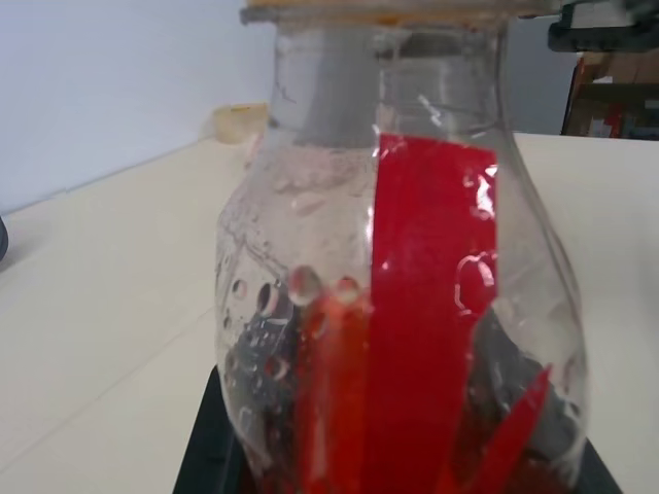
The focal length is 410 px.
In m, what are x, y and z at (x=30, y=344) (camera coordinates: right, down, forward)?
(-0.220, 0.069, 0.295)

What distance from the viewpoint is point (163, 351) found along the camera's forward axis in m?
0.279

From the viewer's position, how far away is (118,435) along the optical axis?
225mm

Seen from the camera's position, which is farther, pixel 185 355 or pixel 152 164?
pixel 152 164

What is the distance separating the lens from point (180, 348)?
280 mm

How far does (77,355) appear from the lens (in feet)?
0.922

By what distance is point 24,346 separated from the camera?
0.293 meters

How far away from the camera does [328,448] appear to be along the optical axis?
45 millimetres

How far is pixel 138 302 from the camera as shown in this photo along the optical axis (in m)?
0.328

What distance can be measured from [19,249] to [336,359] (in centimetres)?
49.6

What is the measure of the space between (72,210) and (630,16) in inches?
22.36

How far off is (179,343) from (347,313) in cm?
26.3

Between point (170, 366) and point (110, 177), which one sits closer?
point (170, 366)

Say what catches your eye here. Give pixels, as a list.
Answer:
- bottle (412, 288)

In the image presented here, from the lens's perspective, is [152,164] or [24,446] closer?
[24,446]

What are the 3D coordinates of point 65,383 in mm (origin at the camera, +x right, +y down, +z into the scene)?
(-171, 86, 261)

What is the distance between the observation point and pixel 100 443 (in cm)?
22.2

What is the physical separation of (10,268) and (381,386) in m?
0.468
